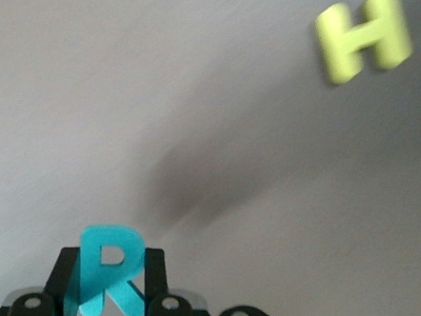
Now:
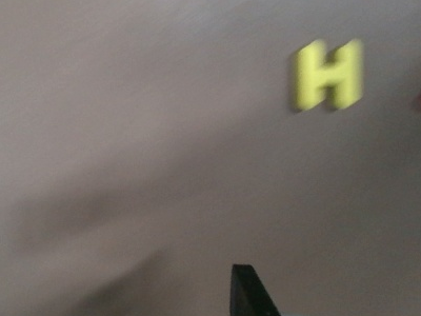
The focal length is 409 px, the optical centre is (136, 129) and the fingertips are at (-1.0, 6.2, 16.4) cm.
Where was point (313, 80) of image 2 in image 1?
[344, 46]
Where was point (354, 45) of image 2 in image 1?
out of view
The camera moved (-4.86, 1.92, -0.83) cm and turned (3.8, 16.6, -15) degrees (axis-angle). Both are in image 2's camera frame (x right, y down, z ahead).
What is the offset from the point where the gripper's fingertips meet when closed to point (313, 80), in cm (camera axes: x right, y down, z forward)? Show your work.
Match in image 1: (344, 46)
Lens distortion: small
Without the rotation = (344, 46) rotated by (-3.8, -16.6, 15) degrees = (220, 117)
Shift in x = 220 - 313 = -93 px
Pixels from centre = 220 - 136 = 84 px
Depth = (focal length * move right - pixels from centre * move ahead) / shift = (409 * (-4.86) - 84 * (-0.83)) / (-93) = (-1987.74 - (-69.72)) / (-93) = -1918.02 / (-93) = 20.6 cm
Right of the camera = (x - centre x) * depth / focal length = (313 - 136) * 20.6 / 409 = 8.9 cm
Down from the camera = (y - centre y) * depth / focal length = (80 - 129) * 20.6 / 409 = -2.5 cm
From the fingertips = (right, down, depth) - fingertips = (8.9, -2.5, 20.6) - (-1.0, 6.2, 16.4) = (9.9, -8.7, 4.2) cm
Is that point where the fingertips would close? no
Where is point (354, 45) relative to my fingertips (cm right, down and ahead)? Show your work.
Match in image 1: out of view, so can't triangulate
Depth ~ 20.8 cm
Right of the camera = (x - centre x) * depth / focal length = (354 - 136) * 20.8 / 409 = 11.1 cm
Down from the camera = (y - centre y) * depth / focal length = (45 - 129) * 20.8 / 409 = -4.3 cm
From the fingertips = (right, down, depth) - fingertips = (11.1, -4.3, 20.8) - (-1.0, 6.2, 16.4) = (12.1, -10.5, 4.4) cm
Is that point where the fingertips would close? no
